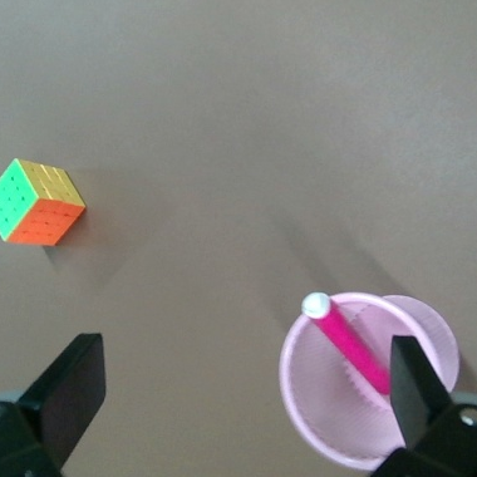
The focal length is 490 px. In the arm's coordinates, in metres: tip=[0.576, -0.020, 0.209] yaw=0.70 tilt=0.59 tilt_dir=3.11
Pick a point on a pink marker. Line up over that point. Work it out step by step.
Pink marker: pixel (320, 308)
Where the gripper would land: (364, 348)
Error right in the picture ≈ -0.013 m
Error up in the picture ≈ 0.022 m
Picture right, in the arm's axes = (cos(yaw), sin(yaw)) = (cos(0.70), sin(0.70)) = (0.765, 0.644)
Picture up, in the arm's axes = (-sin(yaw), cos(yaw)) = (-0.644, 0.765)
Move = error right × picture right + error up × picture up = -0.013 × (0.765, 0.644) + 0.022 × (-0.644, 0.765) = (-0.024, 0.008) m
Goal = tip + move = (0.576, -0.020) + (-0.024, 0.008) = (0.552, -0.012) m
Distance to move = √((-0.024)² + 0.008²) = 0.025 m
Lined up already (within 0.02 m)? 0.025 ≥ 0.02, so no
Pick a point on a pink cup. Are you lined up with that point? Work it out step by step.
Pink cup: pixel (340, 414)
Where the gripper would land: (364, 348)
Error right in the picture ≈ -0.028 m
Error up in the picture ≈ -0.041 m
Picture right, in the arm's axes = (cos(yaw), sin(yaw)) = (cos(0.70), sin(0.70)) = (0.765, 0.644)
Picture up, in the arm's axes = (-sin(yaw), cos(yaw)) = (-0.644, 0.765)
Move = error right × picture right + error up × picture up = -0.028 × (0.765, 0.644) + (-0.041) × (-0.644, 0.765) = (0.005, -0.049) m
Goal = tip + move = (0.576, -0.020) + (0.005, -0.049) = (0.581, -0.069) m
Distance to move = √(0.005² + (-0.049)²) = 0.049 m
Lined up (within 0.02 m)? 0.049 ≥ 0.02, so no
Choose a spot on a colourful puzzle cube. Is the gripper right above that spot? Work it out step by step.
Colourful puzzle cube: pixel (33, 203)
Where the gripper would land: (364, 348)
Error right in the picture ≈ -0.315 m
Error up in the picture ≈ 0.126 m
Picture right, in the arm's axes = (cos(yaw), sin(yaw)) = (cos(0.70), sin(0.70)) = (0.765, 0.644)
Picture up, in the arm's axes = (-sin(yaw), cos(yaw)) = (-0.644, 0.765)
Move = error right × picture right + error up × picture up = -0.315 × (0.765, 0.644) + 0.126 × (-0.644, 0.765) = (-0.322, -0.106) m
Goal = tip + move = (0.576, -0.020) + (-0.322, -0.106) = (0.254, -0.126) m
Distance to move = √((-0.322)² + (-0.106)²) = 0.339 m
Lined up (within 0.02 m)? 0.339 ≥ 0.02, so no
